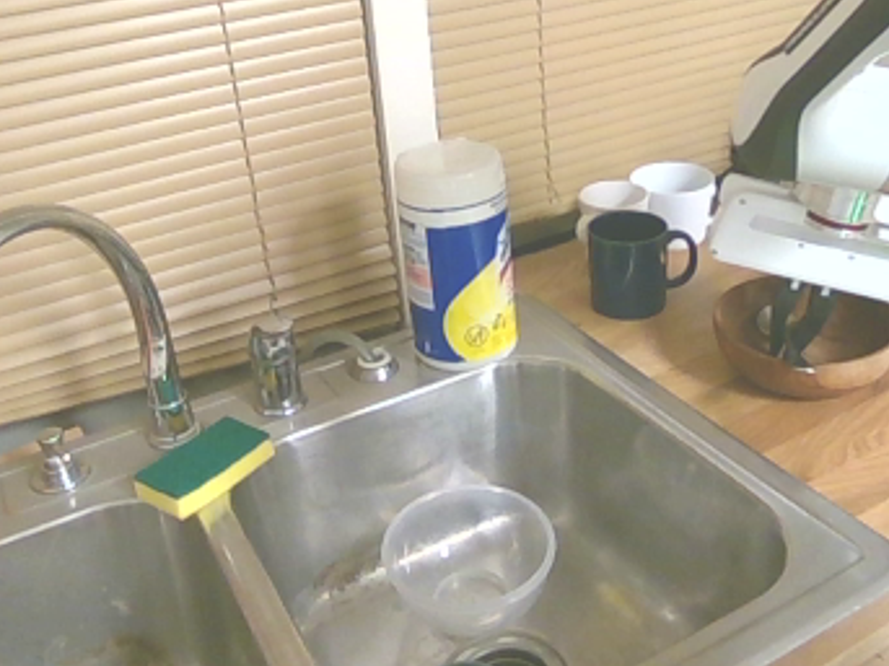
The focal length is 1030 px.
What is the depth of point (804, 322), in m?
0.94
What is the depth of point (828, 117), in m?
0.73
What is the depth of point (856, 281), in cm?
90.5
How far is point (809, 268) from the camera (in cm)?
91.0
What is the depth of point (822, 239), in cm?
89.9
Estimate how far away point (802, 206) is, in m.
0.89
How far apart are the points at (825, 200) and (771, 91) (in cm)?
17.2
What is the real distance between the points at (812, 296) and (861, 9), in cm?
37.3
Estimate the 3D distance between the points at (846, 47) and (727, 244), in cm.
30.7
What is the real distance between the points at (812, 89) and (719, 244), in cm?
25.9
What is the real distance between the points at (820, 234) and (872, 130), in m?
0.19
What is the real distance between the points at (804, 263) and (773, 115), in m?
0.23
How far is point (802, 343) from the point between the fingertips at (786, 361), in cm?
3.2
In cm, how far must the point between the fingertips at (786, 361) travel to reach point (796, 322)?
5.1
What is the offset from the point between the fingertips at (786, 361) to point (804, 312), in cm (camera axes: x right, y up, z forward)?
0.5, 5.0, -3.8
